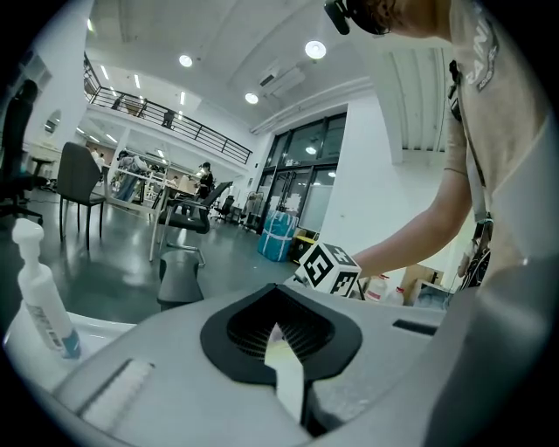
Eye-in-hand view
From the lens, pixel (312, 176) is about 3.66 m away.
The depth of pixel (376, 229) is 2.01 m.
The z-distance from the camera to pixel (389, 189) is 1.91 m.
